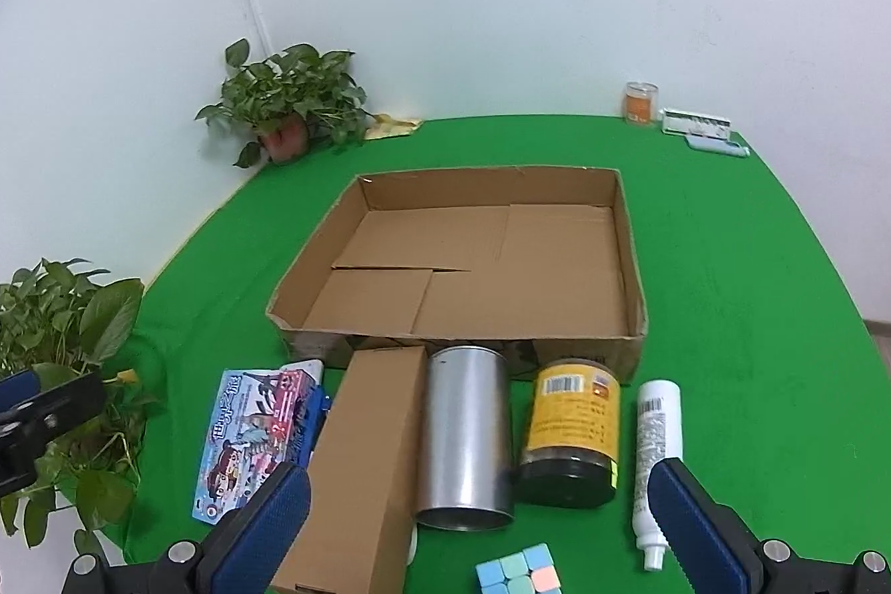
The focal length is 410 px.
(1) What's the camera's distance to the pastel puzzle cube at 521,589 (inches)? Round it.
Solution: 10 inches.
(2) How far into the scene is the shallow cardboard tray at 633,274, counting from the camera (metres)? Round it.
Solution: It's 0.44 metres away.
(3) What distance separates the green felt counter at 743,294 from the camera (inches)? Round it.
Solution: Around 19 inches.
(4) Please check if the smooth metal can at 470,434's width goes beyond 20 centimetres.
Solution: No.
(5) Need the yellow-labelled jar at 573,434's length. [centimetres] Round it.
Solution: Maybe 13 centimetres.
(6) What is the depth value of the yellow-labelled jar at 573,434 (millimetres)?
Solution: It's roughly 311 millimetres from the lens.
